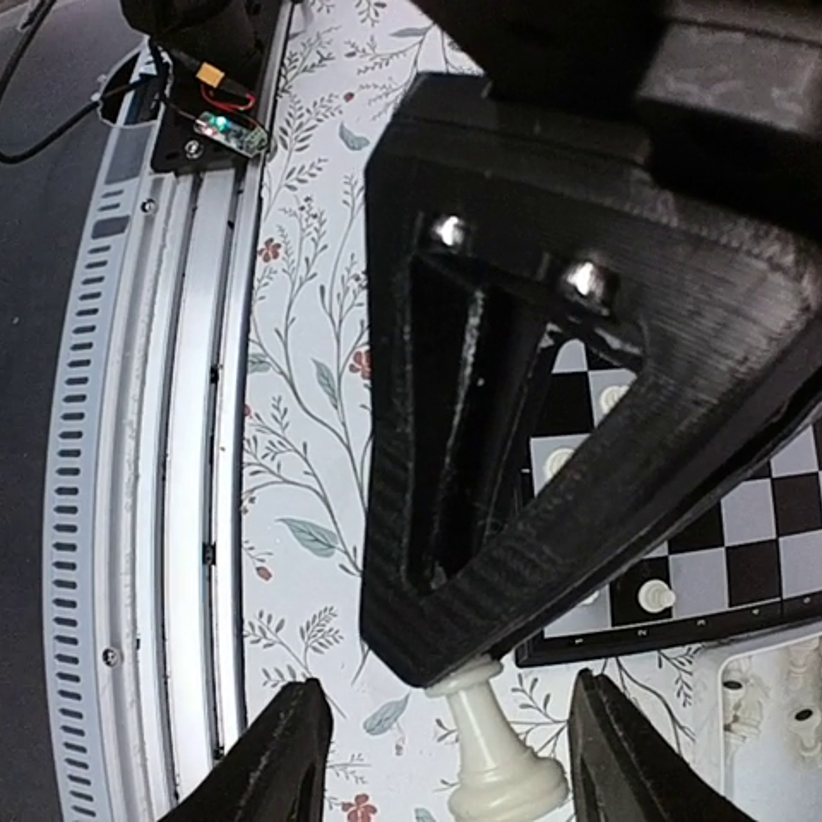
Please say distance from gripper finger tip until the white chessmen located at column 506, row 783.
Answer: ~2 cm
